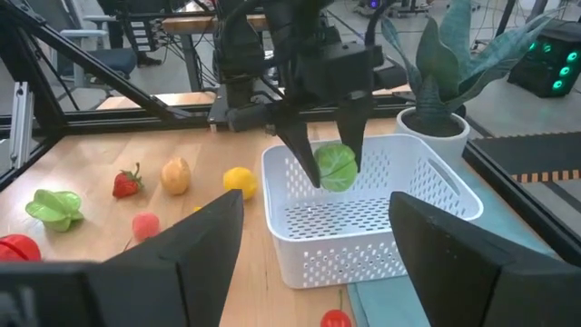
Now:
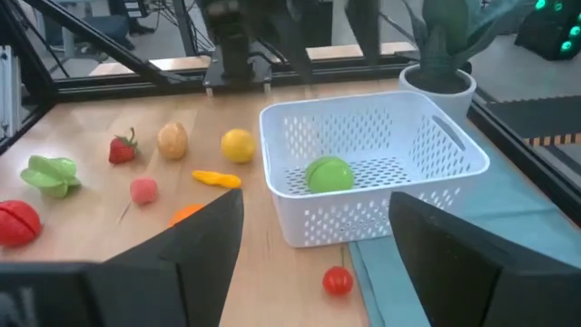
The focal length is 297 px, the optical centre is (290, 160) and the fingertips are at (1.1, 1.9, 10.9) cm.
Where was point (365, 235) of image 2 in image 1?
[363, 277]
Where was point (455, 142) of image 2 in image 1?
[450, 185]
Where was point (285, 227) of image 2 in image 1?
[284, 268]
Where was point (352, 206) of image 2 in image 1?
[350, 248]
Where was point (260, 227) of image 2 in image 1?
[259, 266]
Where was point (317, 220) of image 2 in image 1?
[316, 261]
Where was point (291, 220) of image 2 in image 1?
[290, 261]
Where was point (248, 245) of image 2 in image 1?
[247, 285]
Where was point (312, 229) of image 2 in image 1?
[311, 270]
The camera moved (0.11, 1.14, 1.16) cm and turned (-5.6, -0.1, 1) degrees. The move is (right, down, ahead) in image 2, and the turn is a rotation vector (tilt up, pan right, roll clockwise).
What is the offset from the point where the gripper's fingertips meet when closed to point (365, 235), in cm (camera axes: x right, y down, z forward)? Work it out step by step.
Match in image 1: (363, 277)
Lens distortion: small
With the camera's turn undone = (363, 277) rotated by (5.6, 0.1, -1) degrees = (363, 243)
Disparity in y = 243 − 235 = 8 px, too small to triangulate
Estimated depth ≈ 28.5 cm
Right of the camera = (x − centre x) × depth / focal length = (365 − 290) × 28.5 / 297 = 7.2 cm
Down from the camera = (y − centre y) × depth / focal length = (235 − 160) × 28.5 / 297 = 7.2 cm
From the fingertips = (right, down, depth) − fingertips = (7.2, 7.2, 28.5) − (1.1, 1.9, 10.9) = (6.1, 5.3, 17.6) cm
Between the fingers? no
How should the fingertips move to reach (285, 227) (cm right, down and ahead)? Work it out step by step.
Match in image 1: (284, 268)
Lens distortion: small
With the camera's turn undone = (284, 268) rotated by (5.6, 0.1, -1) degrees = (286, 236)
Disparity in y = 236 − 227 = 9 px, too small to triangulate
Estimated depth ≈ 26.8 cm
Right of the camera = (x − centre x) × depth / focal length = (285 − 290) × 26.8 / 297 = -0.5 cm
Down from the camera = (y − centre y) × depth / focal length = (227 − 160) × 26.8 / 297 = 6.0 cm
From the fingertips = (right, down, depth) − fingertips = (-0.5, 6.0, 26.8) − (1.1, 1.9, 10.9) = (-1.6, 4.1, 15.9) cm
Between the fingers? no
